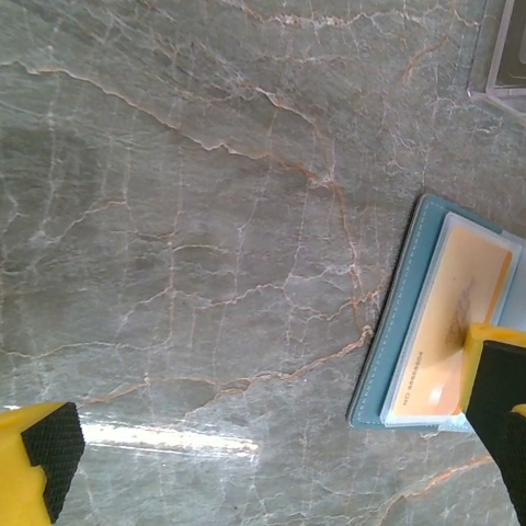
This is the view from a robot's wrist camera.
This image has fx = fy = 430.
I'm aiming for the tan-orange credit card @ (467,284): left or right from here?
With the gripper as reference, the tan-orange credit card @ (467,284) sits to the right.
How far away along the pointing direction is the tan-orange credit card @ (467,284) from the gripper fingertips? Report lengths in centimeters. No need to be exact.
Measured along the approach axis, the fingertips are short of the tan-orange credit card @ (467,284) by 10 centimeters.
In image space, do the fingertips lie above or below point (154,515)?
The fingertips appear above point (154,515) in the image.
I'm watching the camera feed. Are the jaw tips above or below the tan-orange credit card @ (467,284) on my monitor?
The jaw tips appear below the tan-orange credit card @ (467,284) in the picture.
